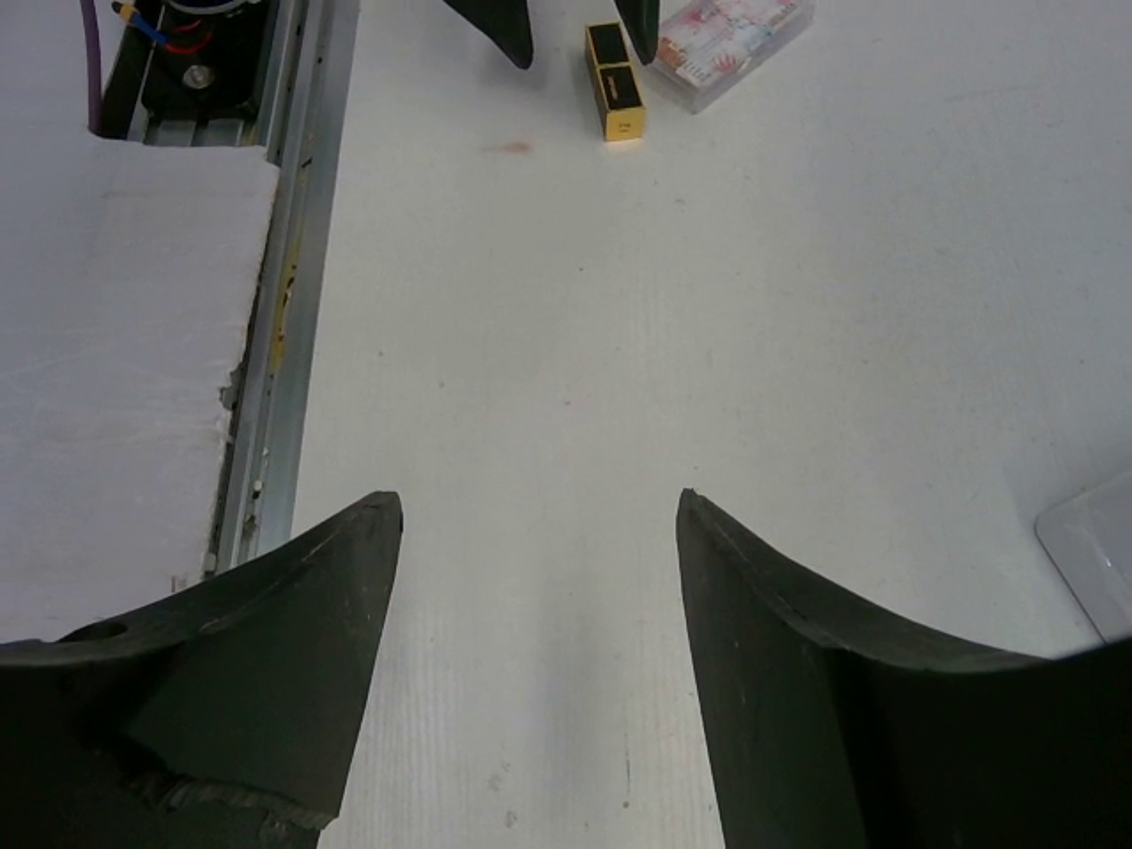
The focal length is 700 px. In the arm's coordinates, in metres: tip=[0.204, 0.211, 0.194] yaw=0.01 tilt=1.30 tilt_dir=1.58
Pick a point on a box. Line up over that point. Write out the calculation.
Box: pixel (607, 53)
Where the gripper would land: (540, 630)
Offset right in the picture ≈ 0.031 m
Offset up in the picture ≈ 0.335 m
Picture right, in the arm's axes = (cos(yaw), sin(yaw)) = (cos(0.01), sin(0.01)) = (1.000, 0.010)
Picture up, in the arm's axes = (-sin(yaw), cos(yaw)) = (-0.010, 1.000)
Move = offset right * picture right + offset up * picture up = 0.031 * (1.000, 0.010) + 0.335 * (-0.010, 1.000) = (0.028, 0.335) m
Target = tip + move = (0.204, 0.211) + (0.028, 0.335) = (0.232, 0.546) m
Distance to move = sqrt(0.028^2 + 0.335^2) = 0.336 m
Lined up to begin with (within 0.02 m)? 0.336 >= 0.02, so no
